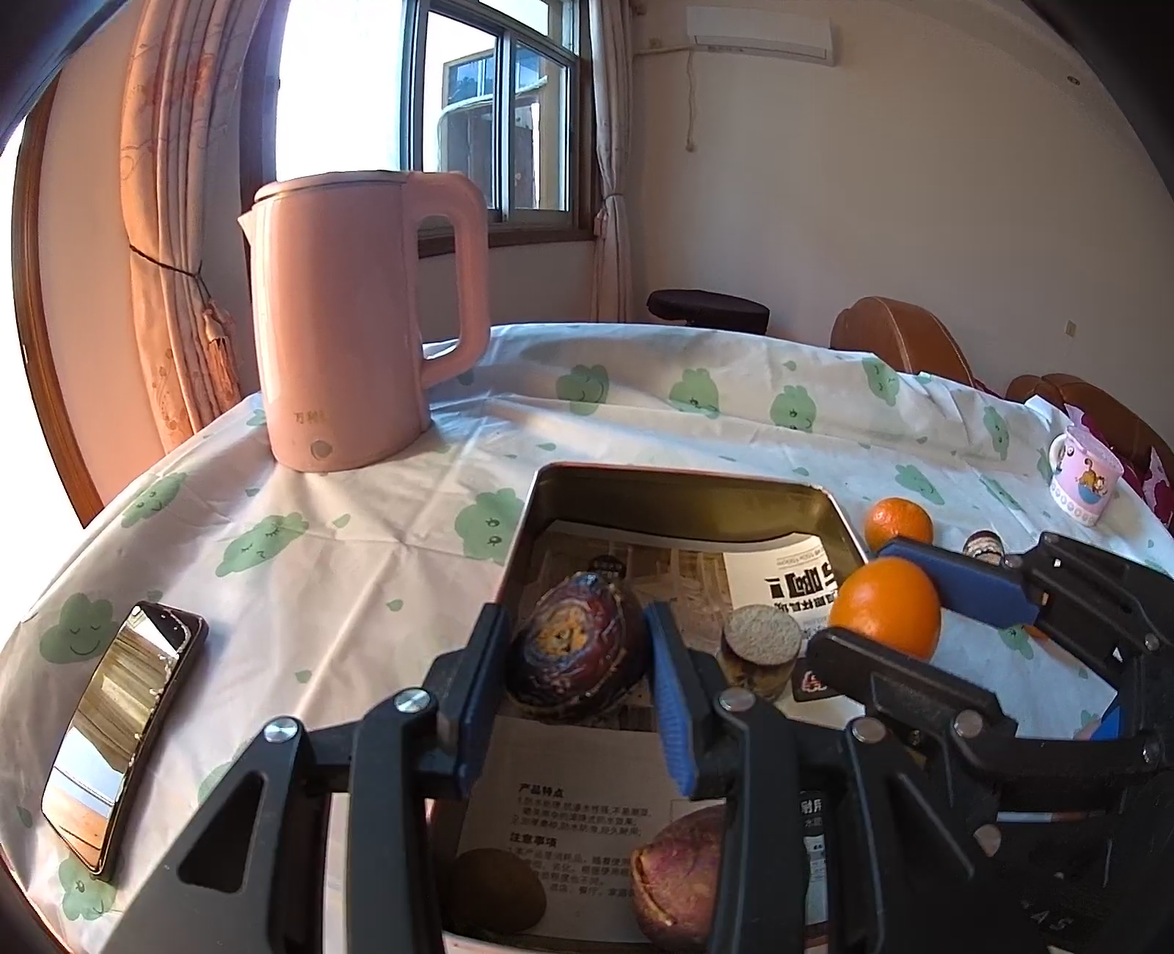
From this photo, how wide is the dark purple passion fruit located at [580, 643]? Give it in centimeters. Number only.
4
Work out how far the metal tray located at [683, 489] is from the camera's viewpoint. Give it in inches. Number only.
9
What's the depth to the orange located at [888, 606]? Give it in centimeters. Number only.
9
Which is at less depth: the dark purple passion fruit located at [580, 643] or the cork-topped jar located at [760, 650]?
dark purple passion fruit
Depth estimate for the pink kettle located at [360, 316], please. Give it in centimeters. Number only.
26
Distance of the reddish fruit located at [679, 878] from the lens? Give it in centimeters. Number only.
7
